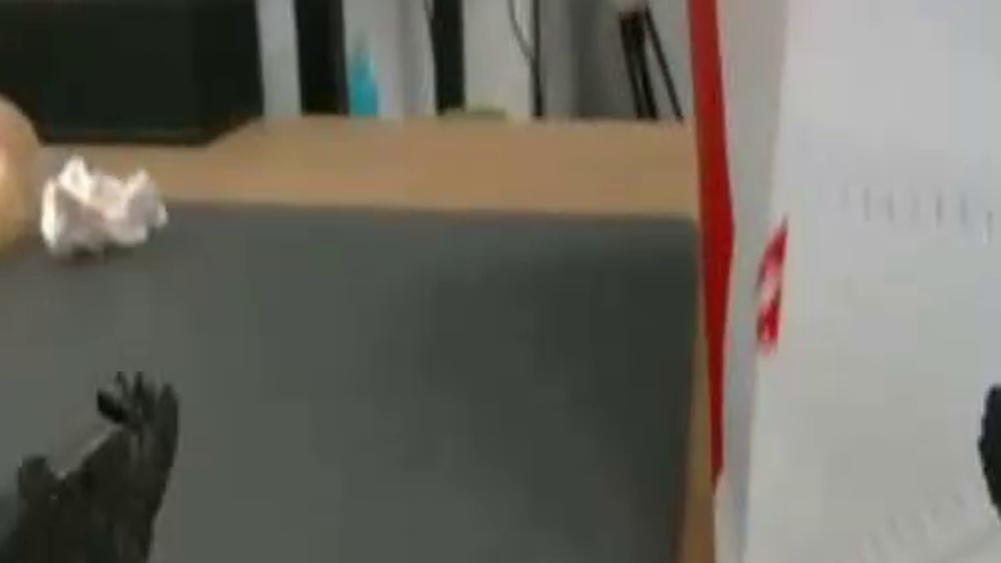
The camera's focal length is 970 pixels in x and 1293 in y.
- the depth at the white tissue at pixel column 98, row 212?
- 52.3 cm.
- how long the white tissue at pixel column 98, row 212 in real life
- 6.1 cm.
